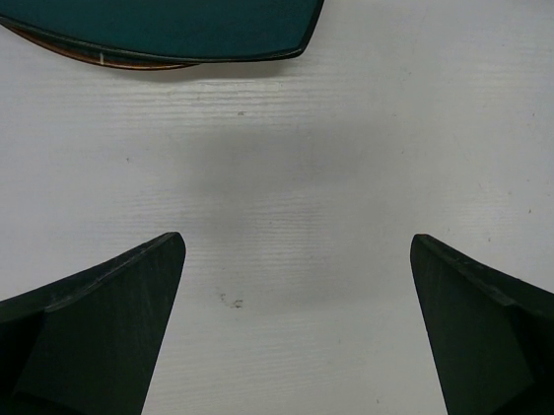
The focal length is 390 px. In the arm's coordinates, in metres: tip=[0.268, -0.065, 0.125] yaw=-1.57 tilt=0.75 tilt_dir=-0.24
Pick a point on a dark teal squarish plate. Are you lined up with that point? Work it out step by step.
Dark teal squarish plate: at (156, 8)
Spot straight below the gripper: (267, 196)
Error right in the picture ~ -0.057 m
Error up in the picture ~ 0.101 m
Picture right, in the arm's axes = (cos(yaw), sin(yaw)) = (cos(-1.57), sin(-1.57)) = (0.001, -1.000)
Picture up, in the arm's axes = (-sin(yaw), cos(yaw)) = (1.000, 0.001)
Move = error right * picture right + error up * picture up = -0.057 * (0.001, -1.000) + 0.101 * (1.000, 0.001) = (0.101, 0.057) m
New position = tip + move = (0.268, -0.065) + (0.101, 0.057) = (0.369, -0.008) m
Length of the move = sqrt(0.101**2 + 0.057**2) = 0.116 m
Lined up (within 0.02 m)? 0.116 >= 0.02, so no
